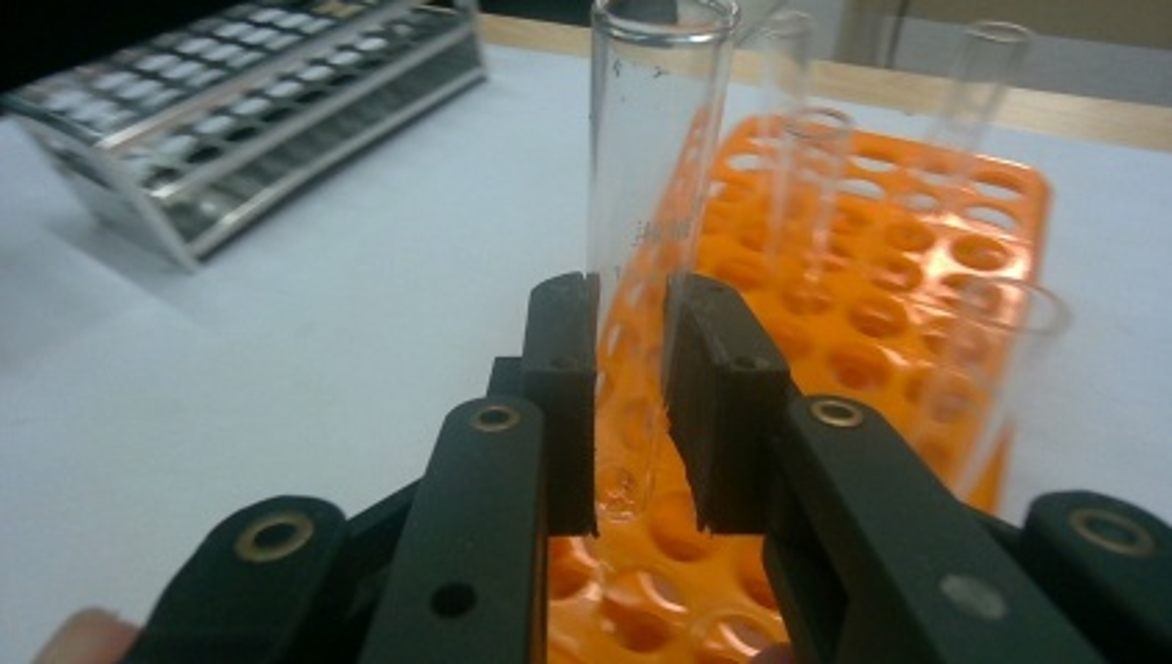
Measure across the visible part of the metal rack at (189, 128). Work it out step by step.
True size ≈ 24.8 cm
Edge pixels: (76, 189), (476, 38)
Apparent size = √((476 - 76)² + (189 - 38)²) = 428 px
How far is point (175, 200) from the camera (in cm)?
28.9
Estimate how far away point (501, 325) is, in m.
0.27
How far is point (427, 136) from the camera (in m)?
0.38
